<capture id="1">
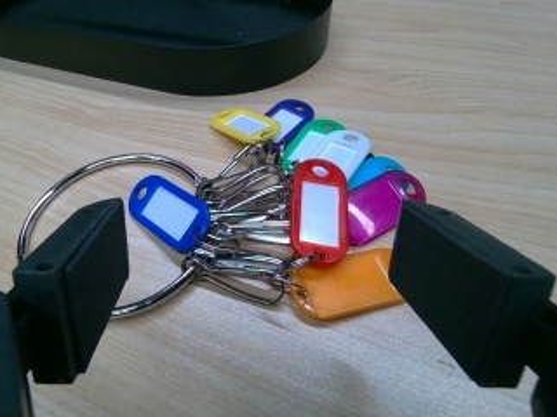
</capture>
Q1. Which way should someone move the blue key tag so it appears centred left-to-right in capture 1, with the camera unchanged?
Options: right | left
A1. right

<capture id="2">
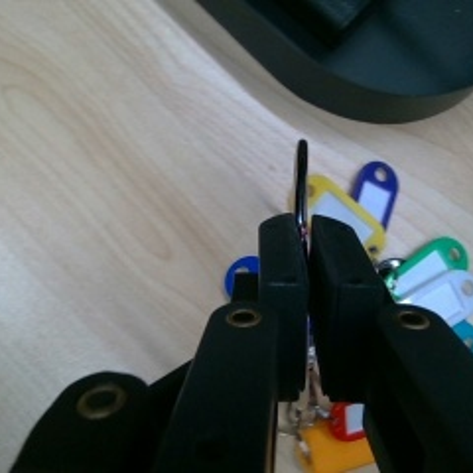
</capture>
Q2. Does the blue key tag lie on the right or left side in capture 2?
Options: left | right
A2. right

